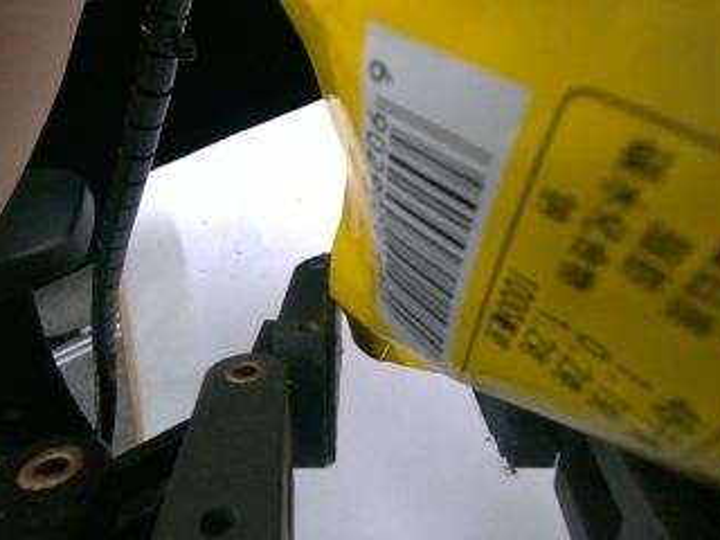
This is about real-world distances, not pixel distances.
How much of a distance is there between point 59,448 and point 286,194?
267 millimetres

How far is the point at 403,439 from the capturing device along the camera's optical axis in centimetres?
19.7

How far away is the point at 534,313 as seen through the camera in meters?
0.054

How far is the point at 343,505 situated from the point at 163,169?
11.35 inches

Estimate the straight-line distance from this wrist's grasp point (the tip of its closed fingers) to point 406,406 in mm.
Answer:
108

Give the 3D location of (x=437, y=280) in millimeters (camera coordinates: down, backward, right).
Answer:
(1, -61, 10)

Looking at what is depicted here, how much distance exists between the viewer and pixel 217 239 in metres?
0.305

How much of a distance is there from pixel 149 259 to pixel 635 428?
0.989 ft

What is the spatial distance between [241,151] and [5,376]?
21.4 centimetres

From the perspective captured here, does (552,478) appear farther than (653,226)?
Yes

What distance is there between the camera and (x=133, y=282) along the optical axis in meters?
0.297

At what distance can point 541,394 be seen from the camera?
61 millimetres

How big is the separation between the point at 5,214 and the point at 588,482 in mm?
291

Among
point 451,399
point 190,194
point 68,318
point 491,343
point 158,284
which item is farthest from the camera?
point 68,318

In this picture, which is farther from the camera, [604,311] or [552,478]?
[552,478]

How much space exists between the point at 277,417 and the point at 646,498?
1.77 inches

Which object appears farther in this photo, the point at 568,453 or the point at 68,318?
the point at 68,318

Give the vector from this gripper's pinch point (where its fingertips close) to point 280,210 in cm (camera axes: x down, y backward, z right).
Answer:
(-4.4, -19.8, -6.0)

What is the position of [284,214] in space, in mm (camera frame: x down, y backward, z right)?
(-34, -306, -47)

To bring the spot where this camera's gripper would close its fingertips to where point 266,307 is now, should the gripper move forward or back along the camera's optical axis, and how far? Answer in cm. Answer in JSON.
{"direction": "forward", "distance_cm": 14.7}

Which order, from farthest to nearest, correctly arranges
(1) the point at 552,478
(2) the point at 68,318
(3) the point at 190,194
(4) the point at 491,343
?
(2) the point at 68,318
(3) the point at 190,194
(1) the point at 552,478
(4) the point at 491,343

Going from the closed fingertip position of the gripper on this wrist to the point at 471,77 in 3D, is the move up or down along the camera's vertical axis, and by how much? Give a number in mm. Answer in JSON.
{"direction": "up", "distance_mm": 24}

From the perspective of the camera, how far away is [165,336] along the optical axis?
0.262m

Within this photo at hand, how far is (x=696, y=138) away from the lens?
37 millimetres

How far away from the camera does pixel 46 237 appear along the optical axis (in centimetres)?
24.3

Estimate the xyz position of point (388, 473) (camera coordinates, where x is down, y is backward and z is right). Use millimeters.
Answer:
(79, -190, 11)

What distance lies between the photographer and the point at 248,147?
368mm
